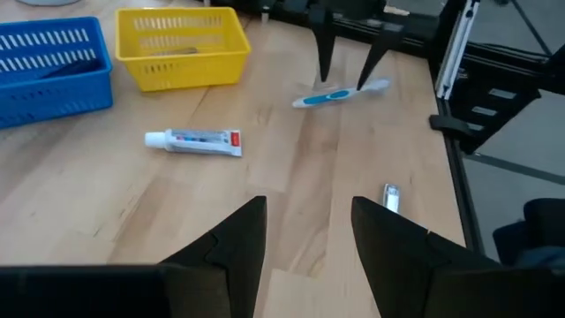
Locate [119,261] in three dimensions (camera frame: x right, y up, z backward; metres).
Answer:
(-0.140, -0.084, -0.239)

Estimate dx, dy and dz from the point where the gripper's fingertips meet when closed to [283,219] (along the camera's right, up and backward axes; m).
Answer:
(-0.011, -0.039, -0.176)

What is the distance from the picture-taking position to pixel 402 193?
1.078 feet

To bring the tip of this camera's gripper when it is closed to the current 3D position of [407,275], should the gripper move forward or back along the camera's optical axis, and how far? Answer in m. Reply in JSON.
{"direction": "back", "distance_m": 0.043}

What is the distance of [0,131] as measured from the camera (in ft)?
0.97

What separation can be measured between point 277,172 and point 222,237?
0.809 feet

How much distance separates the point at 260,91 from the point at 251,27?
16.8 centimetres

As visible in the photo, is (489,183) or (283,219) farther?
(489,183)

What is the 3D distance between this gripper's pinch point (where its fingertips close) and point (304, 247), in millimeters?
174

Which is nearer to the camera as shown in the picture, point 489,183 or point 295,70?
point 295,70

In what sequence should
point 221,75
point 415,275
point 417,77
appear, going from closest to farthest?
point 415,275, point 221,75, point 417,77

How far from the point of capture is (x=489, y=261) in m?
0.06

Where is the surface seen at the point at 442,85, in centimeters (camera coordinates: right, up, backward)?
(25.5, 12.3, -45.8)

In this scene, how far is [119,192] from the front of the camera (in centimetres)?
27.6

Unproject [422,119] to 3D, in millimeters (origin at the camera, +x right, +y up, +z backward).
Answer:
(201, 61, -416)

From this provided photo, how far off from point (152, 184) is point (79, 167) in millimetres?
75

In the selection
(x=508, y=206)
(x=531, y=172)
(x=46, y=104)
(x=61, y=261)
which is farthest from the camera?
(x=531, y=172)

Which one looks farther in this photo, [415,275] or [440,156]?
[440,156]

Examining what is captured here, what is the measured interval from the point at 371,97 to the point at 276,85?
0.14m

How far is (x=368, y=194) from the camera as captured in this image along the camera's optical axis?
32.0cm

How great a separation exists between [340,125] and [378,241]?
1.016 feet

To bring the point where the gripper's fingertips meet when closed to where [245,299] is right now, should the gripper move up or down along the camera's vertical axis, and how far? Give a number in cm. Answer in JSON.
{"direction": "down", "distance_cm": 1.7}

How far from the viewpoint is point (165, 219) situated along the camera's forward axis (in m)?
0.27

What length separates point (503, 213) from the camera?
4.492 feet

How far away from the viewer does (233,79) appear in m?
0.39

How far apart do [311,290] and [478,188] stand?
1530 mm

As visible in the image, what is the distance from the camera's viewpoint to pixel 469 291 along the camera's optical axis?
47 millimetres
